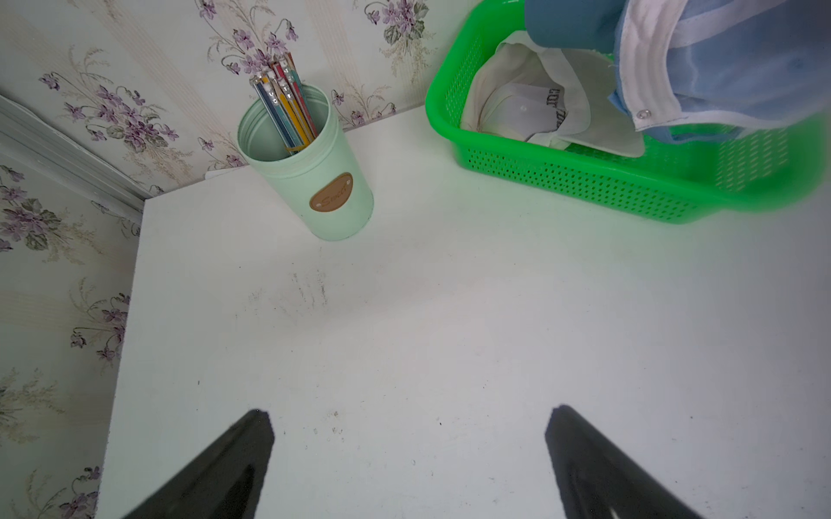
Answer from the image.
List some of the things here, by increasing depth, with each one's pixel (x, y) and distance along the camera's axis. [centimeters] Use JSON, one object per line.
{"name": "pencil", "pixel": [272, 91], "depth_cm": 28.8}
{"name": "pencil", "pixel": [292, 76], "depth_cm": 28.9}
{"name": "pencil", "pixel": [286, 97], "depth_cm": 29.3}
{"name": "pencil", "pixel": [285, 104], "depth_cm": 29.6}
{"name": "mint green cup", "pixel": [324, 184], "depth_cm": 31.7}
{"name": "green plastic basket", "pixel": [593, 190], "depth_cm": 34.2}

